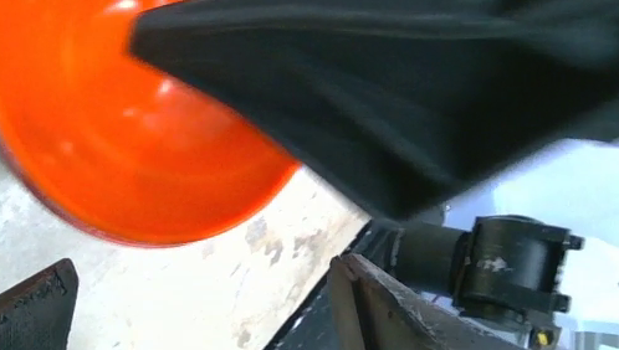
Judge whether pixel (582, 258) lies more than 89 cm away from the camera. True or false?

False

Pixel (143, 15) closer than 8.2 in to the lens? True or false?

True

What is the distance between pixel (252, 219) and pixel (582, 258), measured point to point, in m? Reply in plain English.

The distance separating pixel (252, 219) and pixel (582, 258) is roughly 0.247 m.

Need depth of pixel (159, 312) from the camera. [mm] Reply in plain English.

The distance between the lens and pixel (159, 312) is 301 mm.

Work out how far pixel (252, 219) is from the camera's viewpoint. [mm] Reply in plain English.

Looking through the camera, pixel (252, 219) is about 359 mm away.

